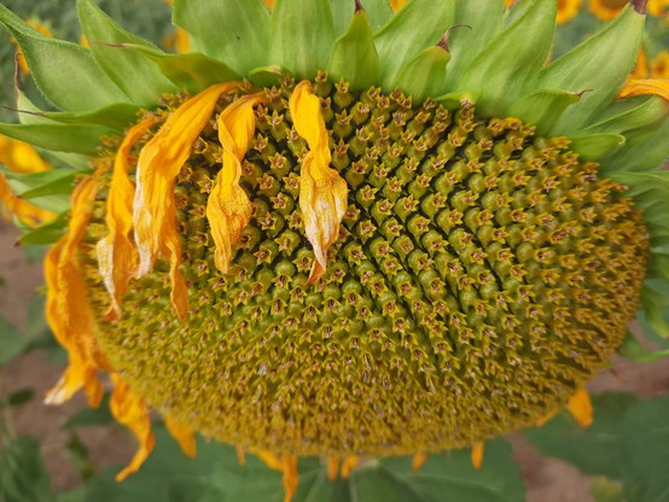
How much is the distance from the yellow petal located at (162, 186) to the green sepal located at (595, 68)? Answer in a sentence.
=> I get 13.0 cm.
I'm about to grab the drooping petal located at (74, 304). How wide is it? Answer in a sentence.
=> It measures about 1.4 cm.
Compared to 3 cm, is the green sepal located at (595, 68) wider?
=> no
